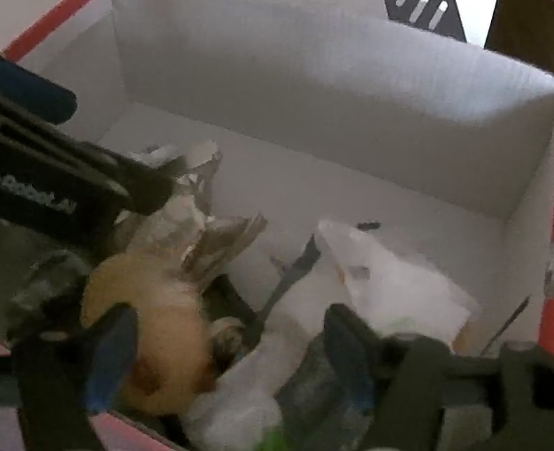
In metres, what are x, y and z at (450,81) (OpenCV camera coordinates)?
(0.090, -0.072, 0.249)

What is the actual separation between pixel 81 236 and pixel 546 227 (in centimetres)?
17.9

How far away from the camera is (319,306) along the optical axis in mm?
194

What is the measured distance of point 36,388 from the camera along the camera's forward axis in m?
0.074

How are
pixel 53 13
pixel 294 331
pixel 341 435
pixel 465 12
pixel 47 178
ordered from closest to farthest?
1. pixel 47 178
2. pixel 341 435
3. pixel 294 331
4. pixel 53 13
5. pixel 465 12

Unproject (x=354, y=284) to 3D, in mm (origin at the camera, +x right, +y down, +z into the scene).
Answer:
(28, 21, 184)

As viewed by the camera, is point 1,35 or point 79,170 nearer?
point 79,170

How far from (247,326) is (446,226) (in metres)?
0.146

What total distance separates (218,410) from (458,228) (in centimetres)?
18.6

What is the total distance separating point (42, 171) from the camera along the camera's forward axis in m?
0.118

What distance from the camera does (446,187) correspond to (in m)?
0.304

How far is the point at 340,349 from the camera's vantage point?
0.120 meters

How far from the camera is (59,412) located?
0.223ft

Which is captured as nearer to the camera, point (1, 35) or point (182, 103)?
point (182, 103)

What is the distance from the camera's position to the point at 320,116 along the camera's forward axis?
30.6 centimetres

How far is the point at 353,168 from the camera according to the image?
1.072 feet

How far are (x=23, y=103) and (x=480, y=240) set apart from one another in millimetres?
259

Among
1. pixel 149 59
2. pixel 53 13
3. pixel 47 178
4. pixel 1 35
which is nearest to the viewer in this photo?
pixel 47 178

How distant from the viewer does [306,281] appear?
0.202m

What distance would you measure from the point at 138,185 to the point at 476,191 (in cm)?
20.9

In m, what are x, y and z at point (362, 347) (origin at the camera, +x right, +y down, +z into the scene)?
(0.018, 0.026, 0.107)

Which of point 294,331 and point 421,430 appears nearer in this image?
point 421,430

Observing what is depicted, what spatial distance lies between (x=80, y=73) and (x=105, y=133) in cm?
5.9
